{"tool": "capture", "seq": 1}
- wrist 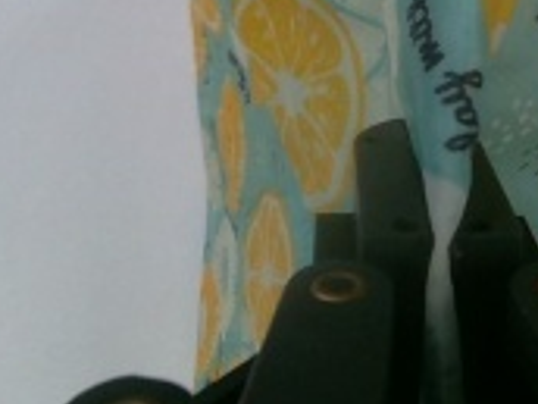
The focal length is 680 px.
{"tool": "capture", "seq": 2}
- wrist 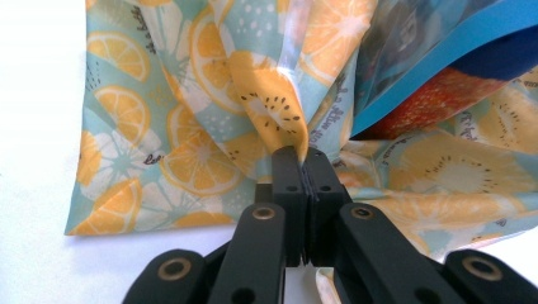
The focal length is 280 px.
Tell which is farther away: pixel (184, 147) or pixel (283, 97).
Pixel (184, 147)
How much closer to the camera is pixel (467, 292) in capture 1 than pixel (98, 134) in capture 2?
6 centimeters
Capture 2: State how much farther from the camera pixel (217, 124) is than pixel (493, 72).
Roughly 4 centimeters
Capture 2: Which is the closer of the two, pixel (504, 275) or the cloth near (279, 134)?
Pixel (504, 275)
